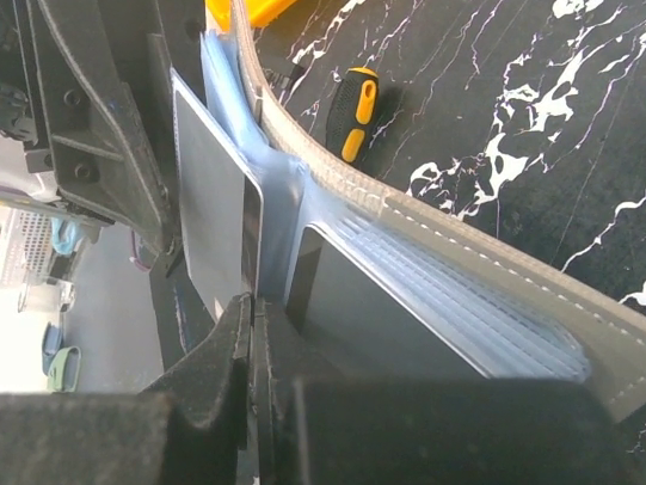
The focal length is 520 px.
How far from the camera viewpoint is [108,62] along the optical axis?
0.17 m

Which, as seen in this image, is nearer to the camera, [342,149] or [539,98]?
[539,98]

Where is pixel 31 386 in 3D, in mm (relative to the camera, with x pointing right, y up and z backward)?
(-599, -297, -999)

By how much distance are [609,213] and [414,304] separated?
152 millimetres

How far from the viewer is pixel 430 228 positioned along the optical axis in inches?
4.53

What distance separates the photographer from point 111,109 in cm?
16.3

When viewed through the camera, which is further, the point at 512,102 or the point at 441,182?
the point at 441,182

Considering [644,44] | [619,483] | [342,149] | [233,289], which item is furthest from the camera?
[342,149]

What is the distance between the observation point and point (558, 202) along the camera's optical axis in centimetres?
24.4

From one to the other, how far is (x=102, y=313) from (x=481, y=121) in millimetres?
709

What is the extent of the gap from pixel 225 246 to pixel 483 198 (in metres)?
0.16

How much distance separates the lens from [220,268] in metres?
0.17

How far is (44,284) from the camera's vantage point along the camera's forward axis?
3.281ft

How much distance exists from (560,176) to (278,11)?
0.35 meters

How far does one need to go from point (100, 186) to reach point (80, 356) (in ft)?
2.54

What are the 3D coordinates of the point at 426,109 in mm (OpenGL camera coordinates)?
(62, 81, -323)

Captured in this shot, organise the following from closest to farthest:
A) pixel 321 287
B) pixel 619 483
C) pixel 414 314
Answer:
pixel 619 483
pixel 414 314
pixel 321 287

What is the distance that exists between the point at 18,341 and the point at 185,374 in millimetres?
1098

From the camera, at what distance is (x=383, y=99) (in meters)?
0.36

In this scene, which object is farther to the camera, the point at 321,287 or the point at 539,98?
the point at 539,98

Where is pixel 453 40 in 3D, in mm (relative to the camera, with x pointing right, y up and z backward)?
(77, 121, -318)

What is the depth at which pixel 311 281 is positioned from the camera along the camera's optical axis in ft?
0.44

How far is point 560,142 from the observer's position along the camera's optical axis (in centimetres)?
25.0
